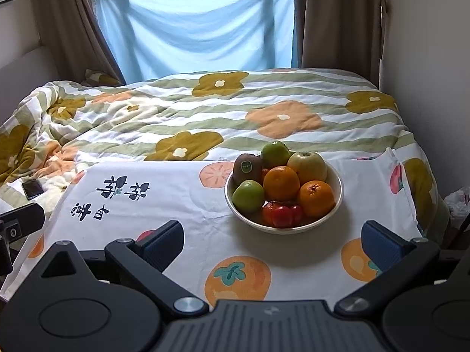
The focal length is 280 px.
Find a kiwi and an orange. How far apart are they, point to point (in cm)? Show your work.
Kiwi: at (248, 165), depth ≈ 48.3 cm
Orange: at (282, 182), depth ≈ 44.2 cm
Difference in the image plane ≈ 6.1 cm
Depth difference = 48.3 - 44.2 = 4.1 cm
Straight-line distance = sqrt(difference in the image plane^2 + depth difference^2) = sqrt(6.1^2 + 4.1^2) = 7.3 cm
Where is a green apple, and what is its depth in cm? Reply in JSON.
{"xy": [309, 165], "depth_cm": 47.3}
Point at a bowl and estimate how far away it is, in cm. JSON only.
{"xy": [246, 220], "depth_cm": 41.0}
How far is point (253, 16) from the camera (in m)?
1.594
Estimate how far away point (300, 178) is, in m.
0.469
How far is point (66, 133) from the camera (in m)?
1.056
